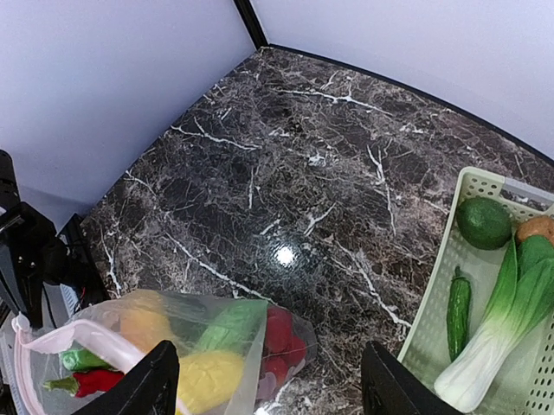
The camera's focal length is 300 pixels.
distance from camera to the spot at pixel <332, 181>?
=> About 47.6 centimeters from the camera.
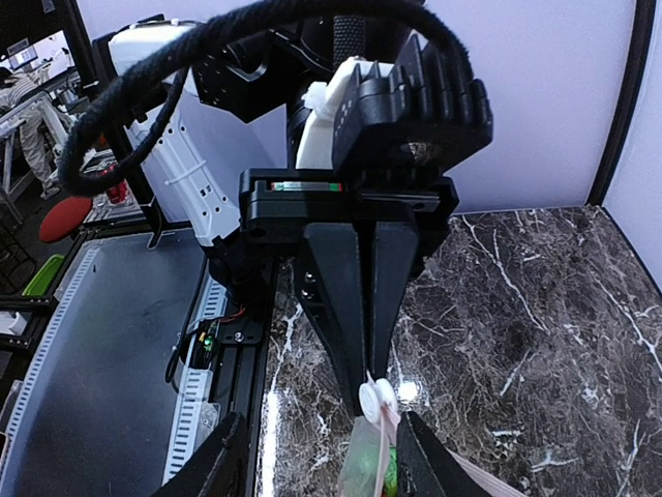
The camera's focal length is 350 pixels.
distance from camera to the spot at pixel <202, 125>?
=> About 59.7 centimeters from the camera.
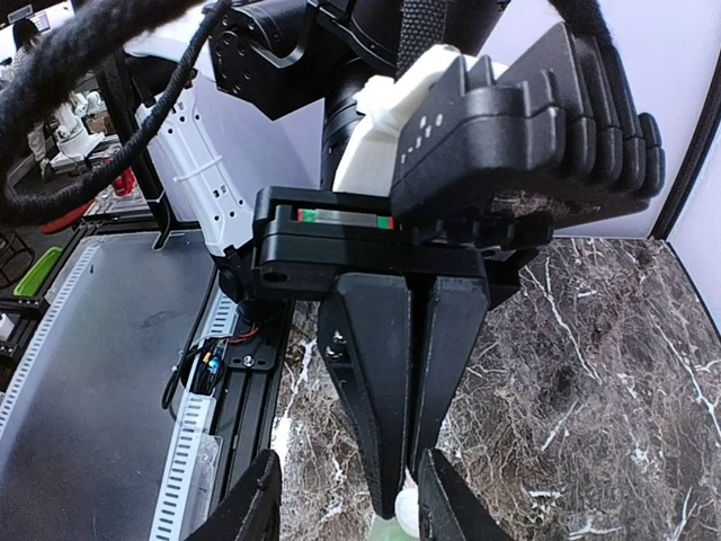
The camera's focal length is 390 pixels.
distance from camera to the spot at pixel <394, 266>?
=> About 11.2 centimeters from the camera.
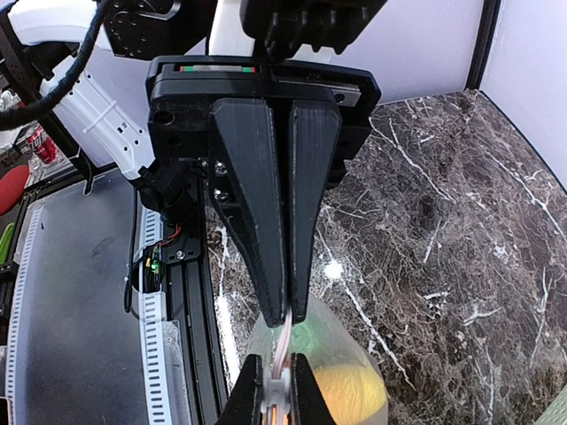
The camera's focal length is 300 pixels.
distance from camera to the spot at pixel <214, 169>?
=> About 12.3 centimeters from the camera.
